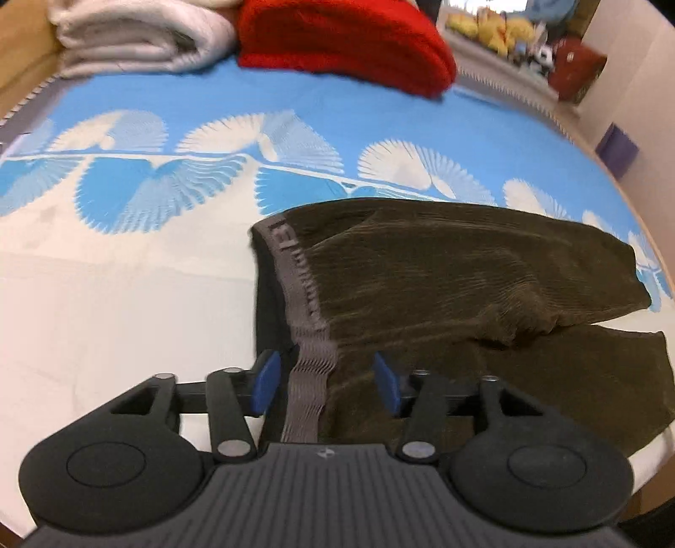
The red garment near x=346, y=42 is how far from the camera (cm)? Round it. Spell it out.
fifty-seven centimetres
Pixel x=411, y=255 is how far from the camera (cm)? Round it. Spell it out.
thirty-seven centimetres
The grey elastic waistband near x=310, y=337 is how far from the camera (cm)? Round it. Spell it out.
twenty-eight centimetres
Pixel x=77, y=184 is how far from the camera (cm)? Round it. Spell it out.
thirty-four centimetres
